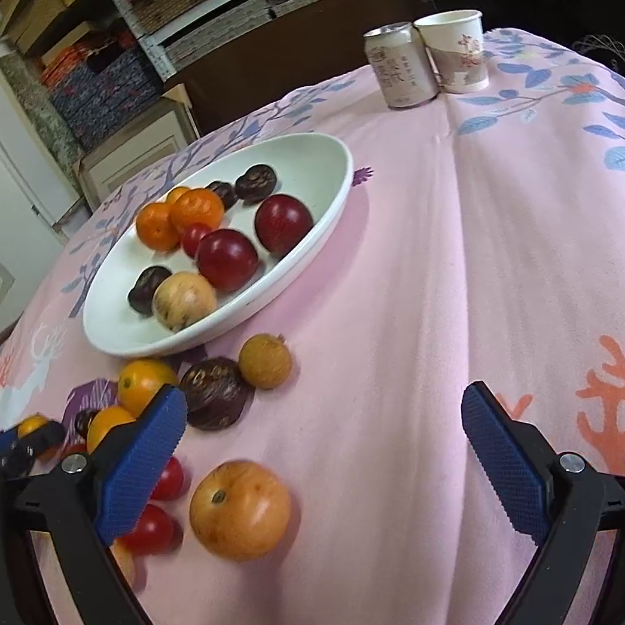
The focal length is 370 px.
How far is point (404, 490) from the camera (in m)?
0.119
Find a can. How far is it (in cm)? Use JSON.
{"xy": [394, 49], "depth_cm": 30.9}
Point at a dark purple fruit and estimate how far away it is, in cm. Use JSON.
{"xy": [258, 181], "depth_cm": 30.5}
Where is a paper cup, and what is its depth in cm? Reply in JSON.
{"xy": [454, 33], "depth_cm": 27.7}
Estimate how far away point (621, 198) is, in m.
0.150
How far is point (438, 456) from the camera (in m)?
0.123
